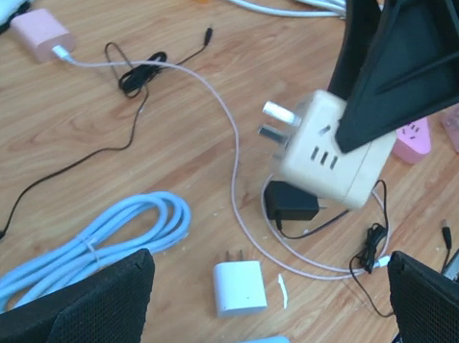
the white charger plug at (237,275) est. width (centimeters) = 4.2
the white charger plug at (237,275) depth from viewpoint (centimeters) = 36.2
